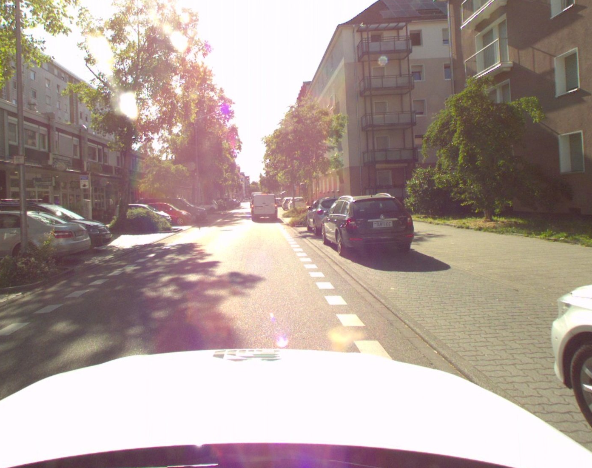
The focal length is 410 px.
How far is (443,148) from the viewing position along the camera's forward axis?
18.6 meters

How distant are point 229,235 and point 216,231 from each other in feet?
9.81

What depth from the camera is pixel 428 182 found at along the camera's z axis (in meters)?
21.6

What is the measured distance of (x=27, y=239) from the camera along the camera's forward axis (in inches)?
387

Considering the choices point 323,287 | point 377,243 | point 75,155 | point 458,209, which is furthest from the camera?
point 75,155

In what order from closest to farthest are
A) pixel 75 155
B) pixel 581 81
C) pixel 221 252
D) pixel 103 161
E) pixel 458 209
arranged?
pixel 221 252 < pixel 581 81 < pixel 458 209 < pixel 75 155 < pixel 103 161

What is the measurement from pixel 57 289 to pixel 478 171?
14.2 meters

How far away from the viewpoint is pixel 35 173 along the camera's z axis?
871 inches

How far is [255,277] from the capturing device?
26.2ft

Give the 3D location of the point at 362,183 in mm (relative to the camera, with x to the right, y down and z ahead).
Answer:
(5072, -4136, 34078)

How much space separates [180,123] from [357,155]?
15.6m

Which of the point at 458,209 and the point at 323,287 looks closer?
the point at 323,287

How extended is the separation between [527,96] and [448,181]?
4541 mm

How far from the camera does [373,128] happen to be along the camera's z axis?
33684 mm

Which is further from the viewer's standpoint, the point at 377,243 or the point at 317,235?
the point at 317,235

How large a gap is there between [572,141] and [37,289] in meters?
17.5

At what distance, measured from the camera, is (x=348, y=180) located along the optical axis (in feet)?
114

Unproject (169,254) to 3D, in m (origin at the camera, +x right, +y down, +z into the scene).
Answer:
(-3.86, 0.61, 12.10)

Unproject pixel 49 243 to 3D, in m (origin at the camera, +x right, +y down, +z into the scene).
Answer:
(-6.30, 0.26, 9.83)

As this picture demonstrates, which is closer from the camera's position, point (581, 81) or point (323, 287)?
point (323, 287)

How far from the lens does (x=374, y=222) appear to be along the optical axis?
32.7ft

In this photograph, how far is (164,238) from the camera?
717 inches

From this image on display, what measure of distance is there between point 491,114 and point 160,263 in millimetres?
12336
